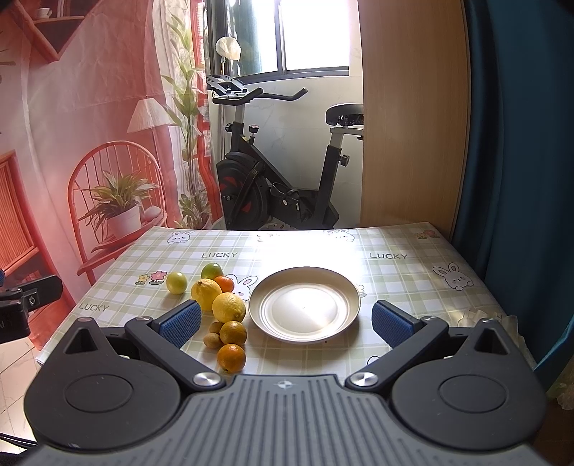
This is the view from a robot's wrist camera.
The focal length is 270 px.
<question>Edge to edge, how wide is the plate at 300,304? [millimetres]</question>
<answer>around 194 mm</answer>
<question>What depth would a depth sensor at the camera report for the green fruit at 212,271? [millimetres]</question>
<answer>around 532 mm</answer>
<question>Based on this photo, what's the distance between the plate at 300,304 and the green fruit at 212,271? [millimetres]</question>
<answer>around 191 mm</answer>
